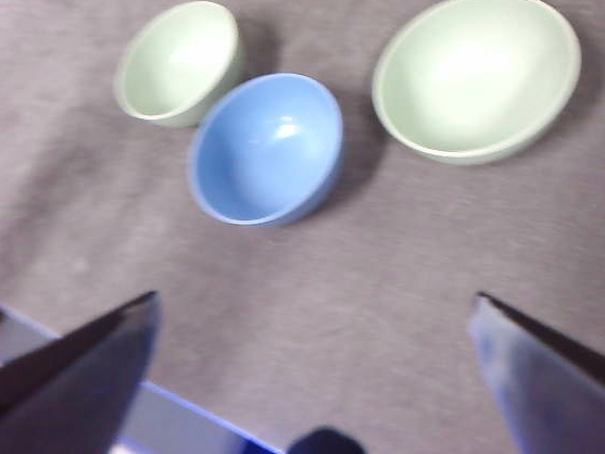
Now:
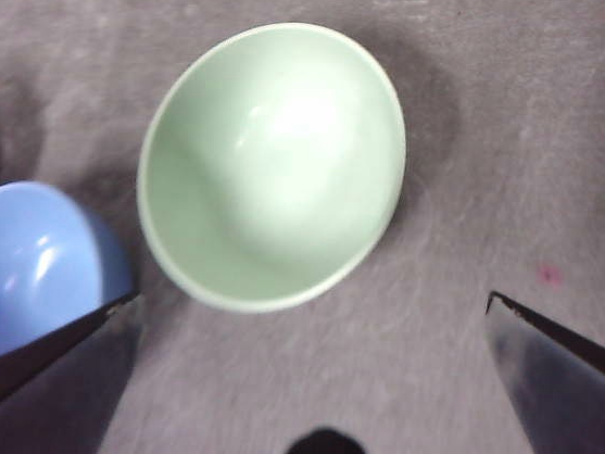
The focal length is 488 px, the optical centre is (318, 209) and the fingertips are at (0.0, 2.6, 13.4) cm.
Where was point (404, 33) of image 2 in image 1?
[574, 20]
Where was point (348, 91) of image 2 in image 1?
[533, 44]
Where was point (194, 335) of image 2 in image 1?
[375, 199]
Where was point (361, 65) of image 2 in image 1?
[552, 22]
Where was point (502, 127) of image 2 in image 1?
out of view
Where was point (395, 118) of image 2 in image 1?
[571, 61]
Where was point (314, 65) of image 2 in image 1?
[512, 24]
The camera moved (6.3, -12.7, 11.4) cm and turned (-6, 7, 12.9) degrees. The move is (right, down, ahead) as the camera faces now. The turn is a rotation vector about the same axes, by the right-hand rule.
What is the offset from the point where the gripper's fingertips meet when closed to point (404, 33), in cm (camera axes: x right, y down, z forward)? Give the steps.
In image 1: (574, 20)
Lens distortion: small
With the camera's turn undone = (574, 20) rotated by (6, -7, -12.9) degrees = (460, -77)
Disparity in y = -77 - 33 = -110 px
Pixels from centre = -77 - 209 = -286 px
Depth = (focal length * move down - pixels from centre * move ahead) / disparity = (488 * (-12.7) - (-286) * 11.4) / (-110) = (-6197.6 - (-3260.4)) / (-110) = -2937.2 / (-110) = 26.7 cm
Right of the camera = (x - centre x) * depth / focal length = (404 - 318) * 26.7 / 488 = 4.7 cm
Down from the camera = (y - centre y) * depth / focal length = (33 - 209) * 26.7 / 488 = -9.6 cm
Offset = (right, down, depth) - fingertips = (4.7, -9.6, 26.7) - (0.0, 2.6, 13.4) = (4.7, -12.2, 13.3) cm
Would closing now pinch that exact spot? no
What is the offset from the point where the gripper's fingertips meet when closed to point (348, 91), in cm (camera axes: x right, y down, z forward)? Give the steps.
In image 1: (533, 44)
Lens distortion: small
With the camera's turn undone = (533, 44) rotated by (6, -7, -12.9) degrees = (426, -45)
Disparity in y = -45 - 91 = -136 px
Pixels from centre = -45 - 209 = -254 px
Depth = (focal length * move down - pixels from centre * move ahead) / disparity = (488 * (-12.7) - (-254) * 11.4) / (-136) = (-6197.6 - (-2895.6)) / (-136) = -3302 / (-136) = 24.3 cm
Right of the camera = (x - centre x) * depth / focal length = (348 - 318) * 24.3 / 488 = 1.5 cm
Down from the camera = (y - centre y) * depth / focal length = (91 - 209) * 24.3 / 488 = -5.9 cm
Offset = (right, down, depth) - fingertips = (1.5, -5.9, 24.3) - (0.0, 2.6, 13.4) = (1.5, -8.5, 10.9) cm
Would closing now pinch that exact spot? no
